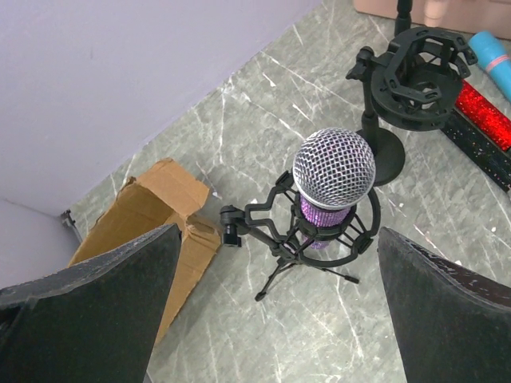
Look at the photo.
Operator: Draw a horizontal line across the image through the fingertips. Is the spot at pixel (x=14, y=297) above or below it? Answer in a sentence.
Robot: The spot at pixel (x=14, y=297) appears below the fingertips in the image.
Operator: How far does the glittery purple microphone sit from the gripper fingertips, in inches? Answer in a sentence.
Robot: The distance from the fingertips to the glittery purple microphone is 2.6 inches.
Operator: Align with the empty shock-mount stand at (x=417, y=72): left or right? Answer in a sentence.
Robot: To center on the empty shock-mount stand, the arm must translate right.
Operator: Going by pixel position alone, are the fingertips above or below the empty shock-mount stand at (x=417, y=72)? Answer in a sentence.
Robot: The fingertips appear below the empty shock-mount stand at (x=417, y=72) in the photo.
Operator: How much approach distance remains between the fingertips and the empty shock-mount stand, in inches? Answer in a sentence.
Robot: Along the tool axis, the empty shock-mount stand sits beyond the tool tip by 10.3 inches.
